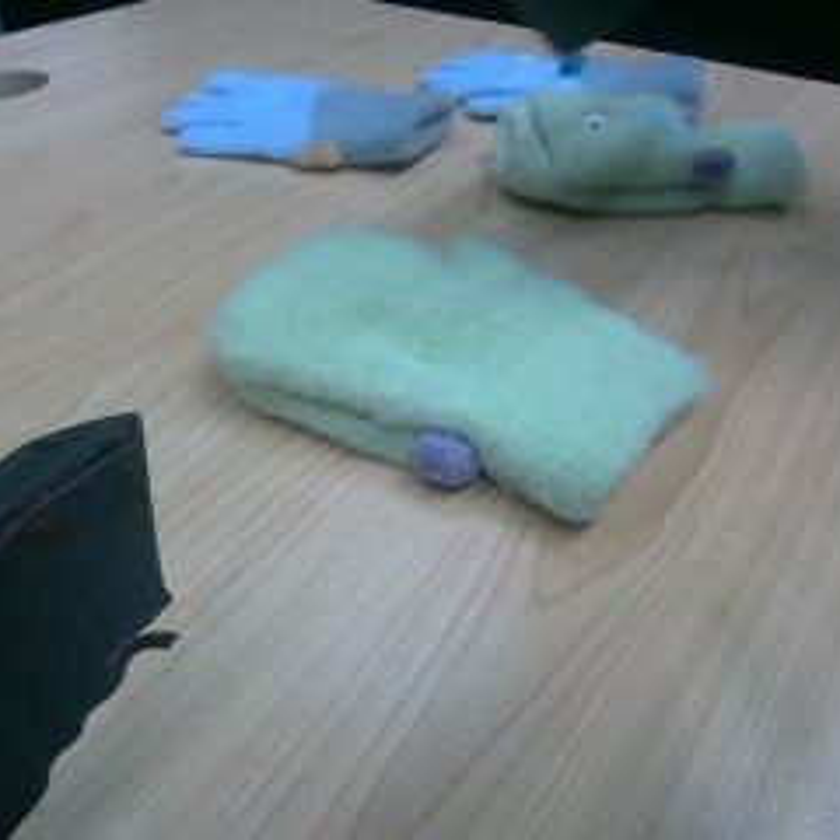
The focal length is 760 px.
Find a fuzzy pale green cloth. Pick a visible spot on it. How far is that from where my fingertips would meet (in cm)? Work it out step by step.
Where the fingertips would meet: at (519, 471), depth ≈ 11.4 cm
Fuzzy pale green cloth: at (386, 341), depth ≈ 18.5 cm
Forward = object depth − fingertip depth = 18.5 − 11.4 = 7.1 cm
Right of the fingertips ≈ -2.6 cm
Down from the fingertips ≈ -2.7 cm
Total distance = √(forward² + right² + down²) = √(7.1² + (-2.6)² + (-2.7)²) = 8.0 cm
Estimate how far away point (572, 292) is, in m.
0.204
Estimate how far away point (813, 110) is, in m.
0.370
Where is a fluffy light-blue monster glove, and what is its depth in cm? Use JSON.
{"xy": [302, 120], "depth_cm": 32.3}
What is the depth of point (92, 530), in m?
0.077
